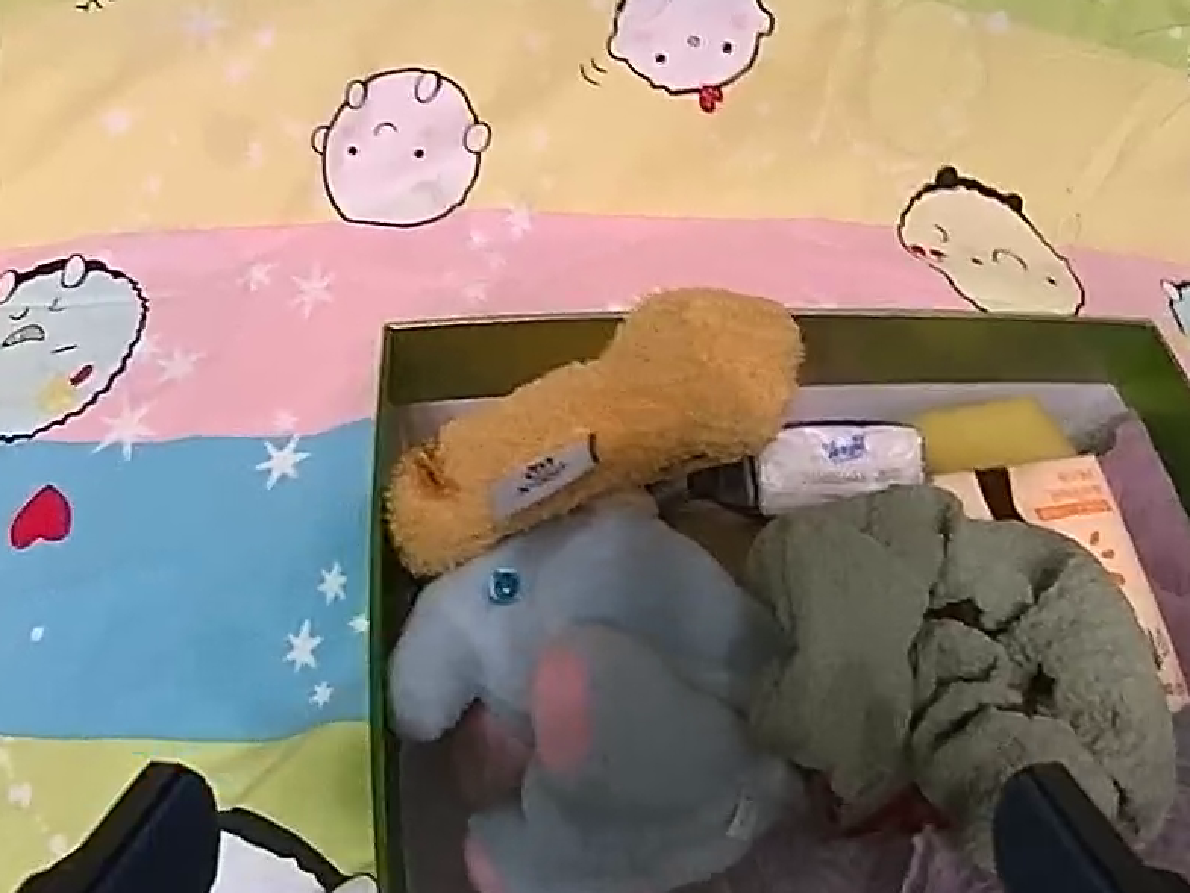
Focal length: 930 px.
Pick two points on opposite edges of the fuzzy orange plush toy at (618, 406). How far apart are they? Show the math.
Real size ≈ 10.9 cm
Edges: (385, 495), (802, 337)
Size in the image = sqrt((802 - 385)^2 + (495 - 337)^2) = 446 px
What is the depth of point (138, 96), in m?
0.353
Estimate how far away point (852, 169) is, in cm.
41.8
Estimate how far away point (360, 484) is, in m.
0.313
